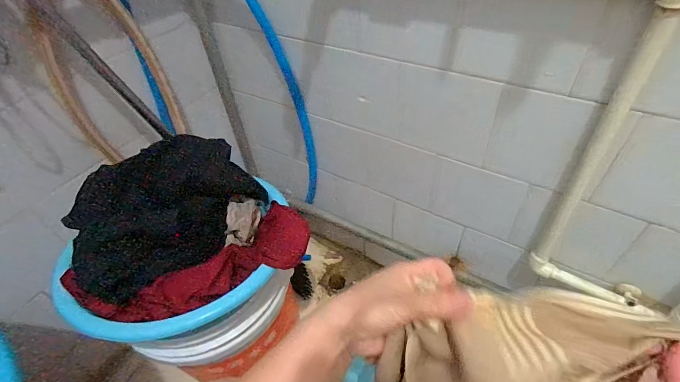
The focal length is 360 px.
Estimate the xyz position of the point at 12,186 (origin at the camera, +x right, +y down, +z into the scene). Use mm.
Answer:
(-546, -8, 598)

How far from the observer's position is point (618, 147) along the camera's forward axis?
44.1cm

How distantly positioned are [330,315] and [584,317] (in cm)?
20.1

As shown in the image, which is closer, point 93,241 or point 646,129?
point 646,129

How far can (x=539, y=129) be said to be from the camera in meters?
0.483

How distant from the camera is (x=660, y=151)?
0.426m

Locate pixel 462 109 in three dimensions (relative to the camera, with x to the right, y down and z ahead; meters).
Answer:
(0.184, -0.123, 0.540)

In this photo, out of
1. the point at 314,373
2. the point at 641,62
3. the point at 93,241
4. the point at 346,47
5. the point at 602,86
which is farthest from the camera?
the point at 346,47

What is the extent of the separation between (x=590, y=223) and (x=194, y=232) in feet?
1.970

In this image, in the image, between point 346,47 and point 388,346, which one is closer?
point 388,346

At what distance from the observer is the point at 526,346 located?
27.0 centimetres

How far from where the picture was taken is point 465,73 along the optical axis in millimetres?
496

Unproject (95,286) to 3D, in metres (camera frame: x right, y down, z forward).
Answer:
(-0.334, 0.130, 0.490)

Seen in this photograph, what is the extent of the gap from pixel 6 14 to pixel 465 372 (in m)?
0.682

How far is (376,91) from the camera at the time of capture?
0.620 meters

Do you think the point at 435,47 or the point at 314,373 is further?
the point at 435,47

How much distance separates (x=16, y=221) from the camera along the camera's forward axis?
2.050 feet

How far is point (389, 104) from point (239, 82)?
37.2 cm

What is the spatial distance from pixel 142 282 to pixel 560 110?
2.017 ft

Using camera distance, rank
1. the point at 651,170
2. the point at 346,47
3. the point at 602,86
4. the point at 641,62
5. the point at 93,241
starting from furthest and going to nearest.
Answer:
the point at 346,47 → the point at 93,241 → the point at 651,170 → the point at 602,86 → the point at 641,62

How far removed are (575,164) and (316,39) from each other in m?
0.424

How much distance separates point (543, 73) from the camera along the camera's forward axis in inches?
17.15

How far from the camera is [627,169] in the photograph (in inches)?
17.90
